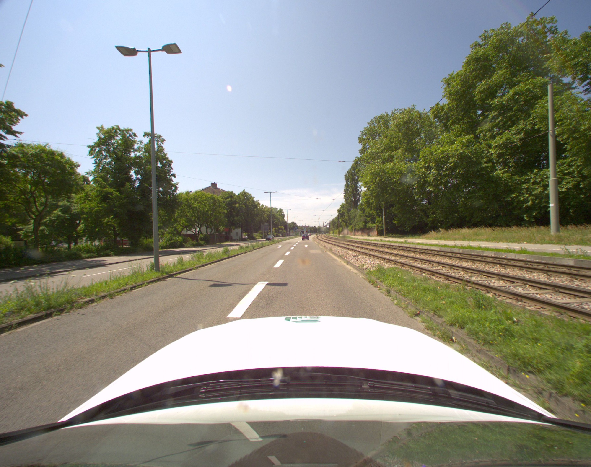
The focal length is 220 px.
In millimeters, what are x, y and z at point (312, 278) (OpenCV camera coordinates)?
(439, 1542, 7446)

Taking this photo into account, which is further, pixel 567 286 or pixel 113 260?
pixel 113 260

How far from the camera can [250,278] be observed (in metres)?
7.69

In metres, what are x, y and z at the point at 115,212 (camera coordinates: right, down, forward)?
(-17.58, -1.89, 21.09)

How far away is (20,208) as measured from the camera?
16.9 metres

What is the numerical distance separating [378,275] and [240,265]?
6.83m

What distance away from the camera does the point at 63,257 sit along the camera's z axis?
16.6 m

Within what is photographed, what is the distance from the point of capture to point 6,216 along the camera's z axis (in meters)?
16.9

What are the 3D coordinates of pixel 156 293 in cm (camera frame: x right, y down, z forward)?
(-386, 163, 596)

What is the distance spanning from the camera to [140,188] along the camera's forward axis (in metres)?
23.1

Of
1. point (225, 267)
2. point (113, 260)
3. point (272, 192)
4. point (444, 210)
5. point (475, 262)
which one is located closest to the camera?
point (475, 262)

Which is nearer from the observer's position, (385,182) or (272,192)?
(385,182)

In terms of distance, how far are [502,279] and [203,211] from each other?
35499 millimetres

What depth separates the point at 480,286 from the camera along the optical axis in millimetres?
5170

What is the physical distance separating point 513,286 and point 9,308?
10808 millimetres

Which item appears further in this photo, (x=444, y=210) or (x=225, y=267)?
(x=444, y=210)

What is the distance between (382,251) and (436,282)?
9.79 m

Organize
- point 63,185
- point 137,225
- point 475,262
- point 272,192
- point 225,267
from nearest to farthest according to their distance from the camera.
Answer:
1. point 475,262
2. point 225,267
3. point 63,185
4. point 137,225
5. point 272,192

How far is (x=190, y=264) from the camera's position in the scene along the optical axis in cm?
1075

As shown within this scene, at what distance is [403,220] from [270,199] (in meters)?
22.4

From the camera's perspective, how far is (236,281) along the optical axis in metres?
7.30

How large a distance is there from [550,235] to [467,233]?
793 cm

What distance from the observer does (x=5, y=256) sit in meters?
13.6
